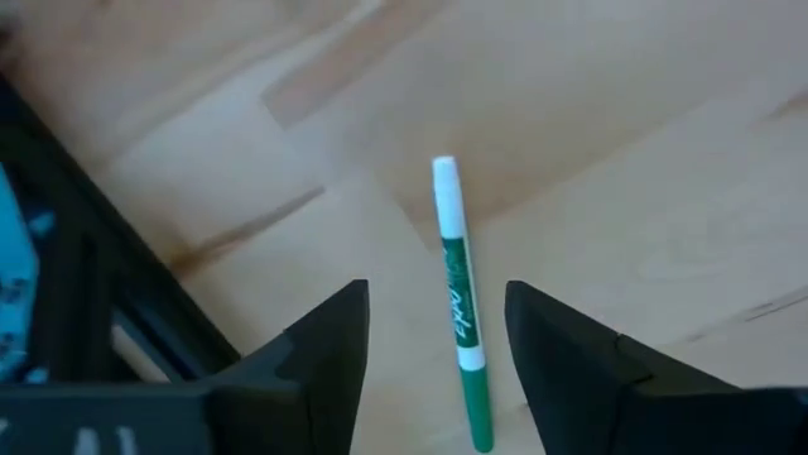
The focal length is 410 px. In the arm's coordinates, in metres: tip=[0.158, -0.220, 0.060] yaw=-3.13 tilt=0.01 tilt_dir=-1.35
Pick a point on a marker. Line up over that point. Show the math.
Marker: pixel (445, 166)
Spot straight below the gripper: (432, 228)
Offset right in the picture ≈ 0.003 m
Offset up in the picture ≈ 0.026 m
Picture right, in the arm's axes = (cos(yaw), sin(yaw)) = (cos(-3.13), sin(-3.13)) = (-1.000, -0.012)
Picture up, in the arm's axes = (-sin(yaw), cos(yaw)) = (0.012, -1.000)
Move = offset right · picture right + offset up · picture up = 0.003 · (-1.000, -0.012) + 0.026 · (0.012, -1.000) = (-0.003, -0.026) m
Target = tip + move = (0.158, -0.220) + (-0.003, -0.026) = (0.155, -0.246) m
Length of the move = √((-0.003)² + (-0.026)²) = 0.026 m
Lined up to begin with (within 0.02 m)? 0.026 ≥ 0.02, so no
